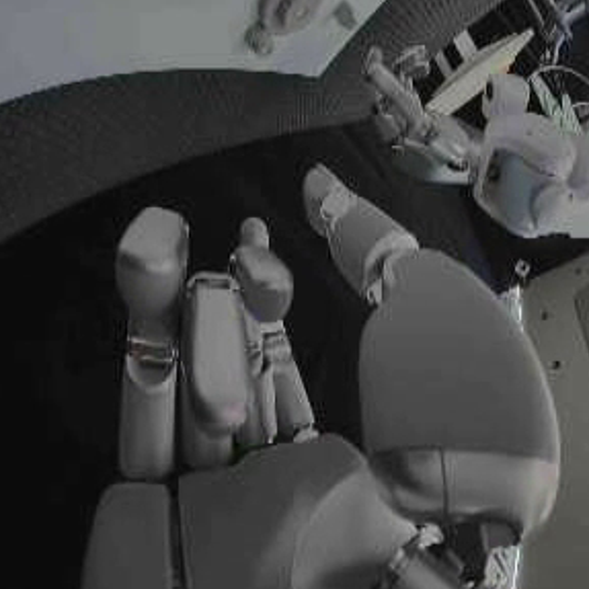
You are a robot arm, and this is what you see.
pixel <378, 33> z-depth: 316 millimetres
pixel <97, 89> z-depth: 143 millimetres
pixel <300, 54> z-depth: 268 millimetres
